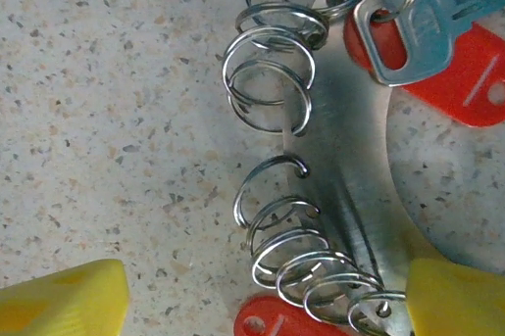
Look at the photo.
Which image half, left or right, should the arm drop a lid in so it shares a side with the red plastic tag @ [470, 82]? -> Right.
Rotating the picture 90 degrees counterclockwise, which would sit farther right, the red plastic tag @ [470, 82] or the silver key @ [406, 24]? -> The red plastic tag.
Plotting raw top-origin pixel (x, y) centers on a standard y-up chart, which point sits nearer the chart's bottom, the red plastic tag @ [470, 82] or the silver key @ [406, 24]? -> The silver key.
